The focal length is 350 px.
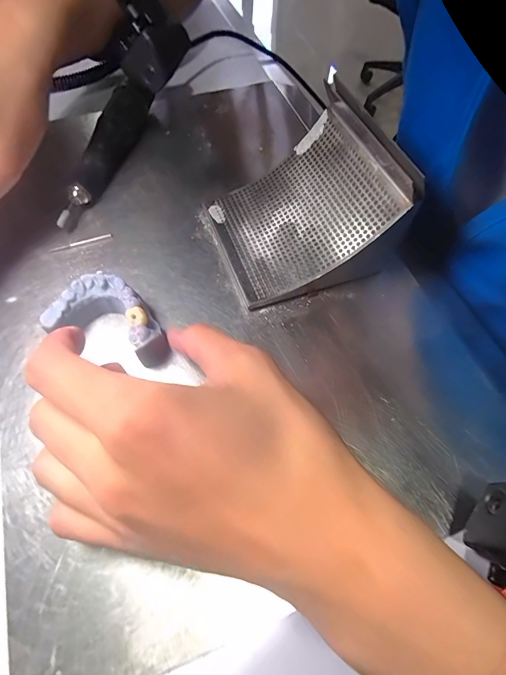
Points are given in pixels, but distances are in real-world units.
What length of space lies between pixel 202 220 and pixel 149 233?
39 millimetres

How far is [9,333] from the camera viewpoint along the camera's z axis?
21.5cm

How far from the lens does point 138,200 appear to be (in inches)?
10.70

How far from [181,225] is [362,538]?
0.23m

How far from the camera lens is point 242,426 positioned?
0.12 m

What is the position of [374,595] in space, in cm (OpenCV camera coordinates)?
(3.7, 7.9, 10.8)

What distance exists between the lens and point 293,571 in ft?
0.38

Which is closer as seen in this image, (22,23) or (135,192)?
(22,23)

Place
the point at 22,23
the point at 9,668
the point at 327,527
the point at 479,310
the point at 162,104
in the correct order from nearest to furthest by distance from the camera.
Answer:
the point at 327,527, the point at 9,668, the point at 22,23, the point at 479,310, the point at 162,104

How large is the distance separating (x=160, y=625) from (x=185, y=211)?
248 mm

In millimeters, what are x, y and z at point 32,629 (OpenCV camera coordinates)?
(-94, 124, 150)

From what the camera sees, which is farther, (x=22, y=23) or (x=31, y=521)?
(x=22, y=23)

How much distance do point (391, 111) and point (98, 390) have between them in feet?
7.78

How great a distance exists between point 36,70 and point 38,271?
11.5 centimetres

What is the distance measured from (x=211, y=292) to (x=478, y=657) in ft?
0.66

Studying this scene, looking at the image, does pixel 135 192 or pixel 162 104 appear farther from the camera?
pixel 162 104

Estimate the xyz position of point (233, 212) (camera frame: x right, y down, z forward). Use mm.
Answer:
(-14, -90, 255)

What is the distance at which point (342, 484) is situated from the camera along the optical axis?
0.394 ft

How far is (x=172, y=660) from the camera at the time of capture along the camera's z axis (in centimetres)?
14.6

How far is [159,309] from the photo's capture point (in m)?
0.22

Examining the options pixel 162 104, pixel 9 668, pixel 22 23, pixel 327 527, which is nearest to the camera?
pixel 327 527

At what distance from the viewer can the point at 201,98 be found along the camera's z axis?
1.126 feet

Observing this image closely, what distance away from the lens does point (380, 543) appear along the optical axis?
11.1 centimetres
